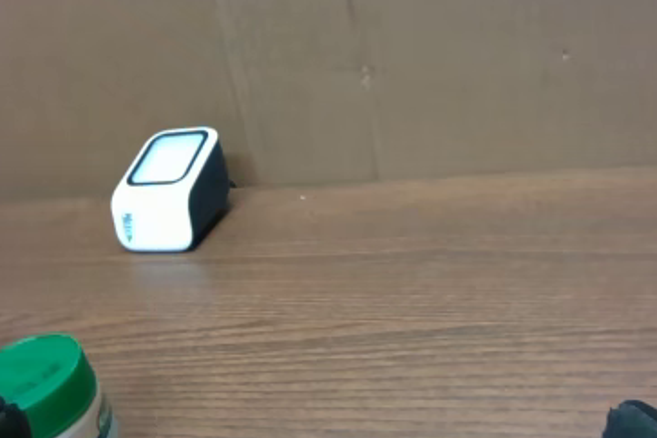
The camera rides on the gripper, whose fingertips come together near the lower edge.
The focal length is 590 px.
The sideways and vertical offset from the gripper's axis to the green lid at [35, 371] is 149 millimeters left and 126 millimeters down.
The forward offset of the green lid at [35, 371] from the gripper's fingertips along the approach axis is 164 millimeters.
